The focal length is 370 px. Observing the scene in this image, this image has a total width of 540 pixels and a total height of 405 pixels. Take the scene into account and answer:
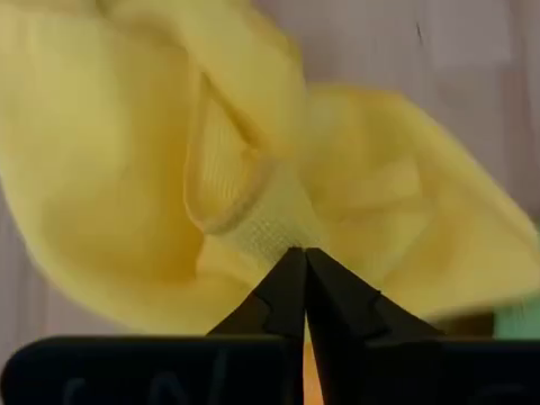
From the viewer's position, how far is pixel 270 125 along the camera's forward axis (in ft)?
0.500

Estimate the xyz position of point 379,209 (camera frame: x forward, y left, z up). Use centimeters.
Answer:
(15.7, -4.8, -0.3)

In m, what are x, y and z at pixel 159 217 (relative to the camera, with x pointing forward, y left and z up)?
(0.157, 0.048, -0.007)

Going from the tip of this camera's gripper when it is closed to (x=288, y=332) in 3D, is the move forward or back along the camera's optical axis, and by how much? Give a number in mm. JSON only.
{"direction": "back", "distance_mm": 49}

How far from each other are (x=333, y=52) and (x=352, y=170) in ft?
0.224

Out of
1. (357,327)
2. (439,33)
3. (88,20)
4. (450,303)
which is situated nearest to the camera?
(357,327)

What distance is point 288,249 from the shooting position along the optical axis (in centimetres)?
10.4

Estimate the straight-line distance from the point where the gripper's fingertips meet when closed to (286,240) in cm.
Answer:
1.2

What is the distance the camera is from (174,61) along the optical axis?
0.542ft

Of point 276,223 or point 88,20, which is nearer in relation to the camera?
point 276,223

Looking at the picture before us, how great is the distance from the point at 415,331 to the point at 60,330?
182 millimetres

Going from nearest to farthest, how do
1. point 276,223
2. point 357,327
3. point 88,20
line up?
point 357,327 < point 276,223 < point 88,20

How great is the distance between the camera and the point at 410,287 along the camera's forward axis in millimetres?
138

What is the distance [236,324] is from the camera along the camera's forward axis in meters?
0.063

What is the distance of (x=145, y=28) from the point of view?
0.555 ft

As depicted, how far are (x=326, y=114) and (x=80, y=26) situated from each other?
120 mm

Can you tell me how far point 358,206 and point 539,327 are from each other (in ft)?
0.304

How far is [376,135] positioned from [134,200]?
11.4 cm

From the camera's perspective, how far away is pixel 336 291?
0.250 feet

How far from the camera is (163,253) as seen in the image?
0.499 feet

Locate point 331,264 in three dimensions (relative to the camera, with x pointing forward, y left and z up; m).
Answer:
(0.091, -0.015, -0.016)

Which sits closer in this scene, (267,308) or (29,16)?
(267,308)

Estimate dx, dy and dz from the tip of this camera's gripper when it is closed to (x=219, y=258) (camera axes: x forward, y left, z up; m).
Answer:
(0.018, 0.030, 0.001)

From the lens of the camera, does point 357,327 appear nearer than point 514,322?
Yes

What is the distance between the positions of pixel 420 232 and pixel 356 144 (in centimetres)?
5.0

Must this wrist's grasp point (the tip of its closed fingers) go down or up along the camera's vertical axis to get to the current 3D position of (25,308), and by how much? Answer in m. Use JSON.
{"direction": "down", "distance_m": 0.033}

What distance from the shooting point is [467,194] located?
156 millimetres
